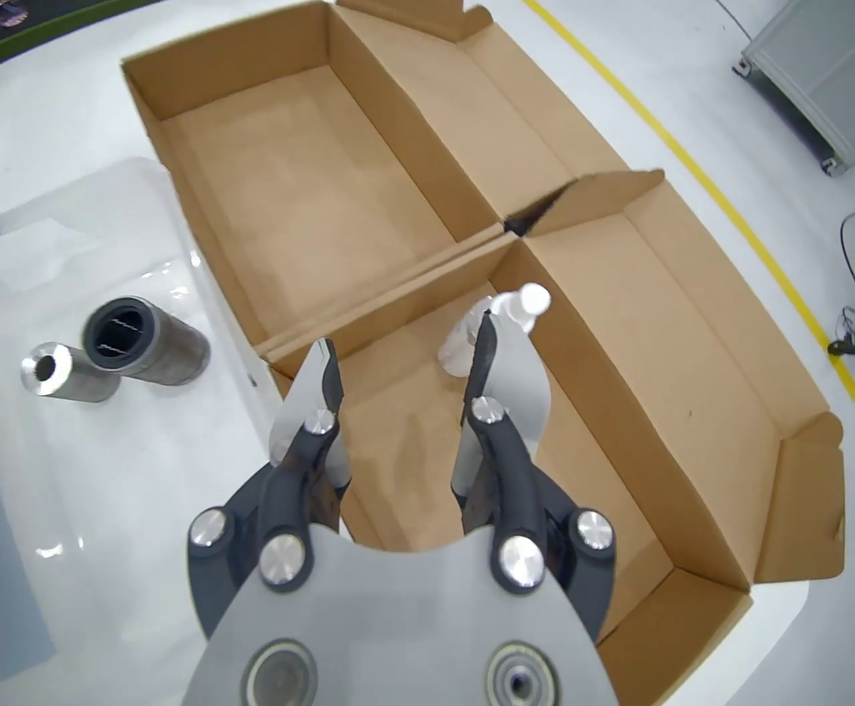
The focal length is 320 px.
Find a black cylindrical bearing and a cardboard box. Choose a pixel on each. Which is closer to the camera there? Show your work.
Black cylindrical bearing: pixel (135, 354), depth ≈ 19.6 cm
Cardboard box: pixel (351, 155), depth ≈ 33.7 cm
Depths: 19.6 < 33.7
Closer to the camera: black cylindrical bearing
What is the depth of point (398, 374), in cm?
28.2
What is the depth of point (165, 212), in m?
0.243
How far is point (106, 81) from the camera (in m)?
0.334
